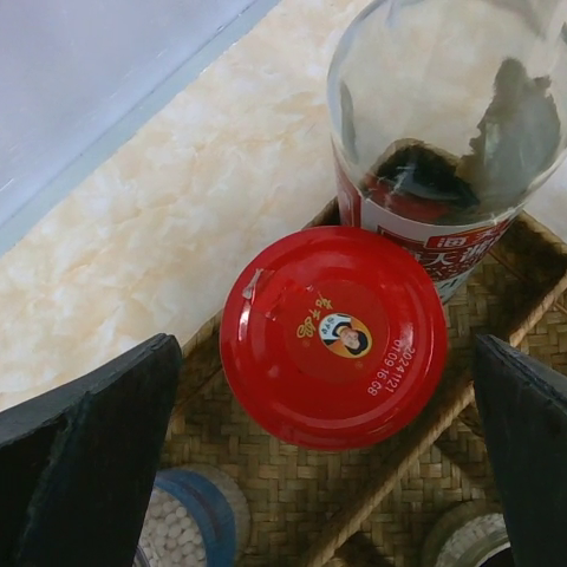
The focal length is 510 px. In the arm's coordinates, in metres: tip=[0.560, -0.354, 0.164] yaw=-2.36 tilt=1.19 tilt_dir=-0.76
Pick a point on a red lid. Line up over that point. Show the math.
Red lid: pixel (333, 325)
Going straight down, the gripper lands at: (322, 350)
Offset right in the picture ≈ 0.003 m
Offset up in the picture ≈ 0.006 m
Picture right, in the arm's axes = (cos(yaw), sin(yaw)) = (cos(-2.36), sin(-2.36)) = (-0.710, -0.704)
Picture up, in the arm's axes = (-sin(yaw), cos(yaw)) = (0.704, -0.710)
Move = offset right × picture right + offset up × picture up = 0.003 × (-0.710, -0.704) + 0.006 × (0.704, -0.710) = (0.002, -0.006) m
Goal = tip + move = (0.560, -0.354) + (0.002, -0.006) = (0.562, -0.360) m
Distance to move = √(0.002² + (-0.006)²) = 0.006 m
Already lined up (within 0.02 m)? 0.006 < 0.02, so yes
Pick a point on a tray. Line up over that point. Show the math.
Tray: pixel (360, 513)
Going straight down, the gripper lands at: (322, 350)
Offset right in the picture ≈ 0.008 m
Offset up in the picture ≈ -0.052 m
Picture right, in the arm's axes = (cos(yaw), sin(yaw)) = (cos(-2.36), sin(-2.36)) = (-0.710, -0.704)
Picture up, in the arm's axes = (-sin(yaw), cos(yaw)) = (0.704, -0.710)
Move = offset right × picture right + offset up × picture up = 0.008 × (-0.710, -0.704) + (-0.052) × (0.704, -0.710) = (-0.042, 0.031) m
Goal = tip + move = (0.560, -0.354) + (-0.042, 0.031) = (0.518, -0.323) m
Distance to move = √((-0.042)² + 0.031²) = 0.052 m
Already lined up (within 0.02 m)? 0.052 ≥ 0.02, so no
